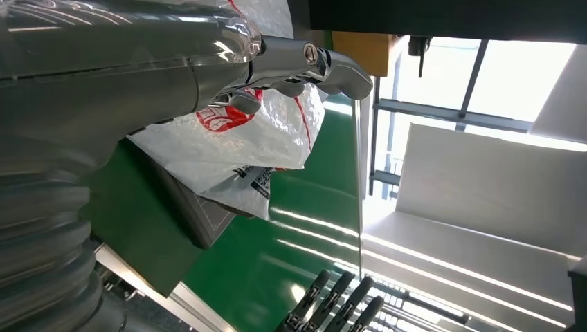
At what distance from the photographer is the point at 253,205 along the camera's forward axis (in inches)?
12.17
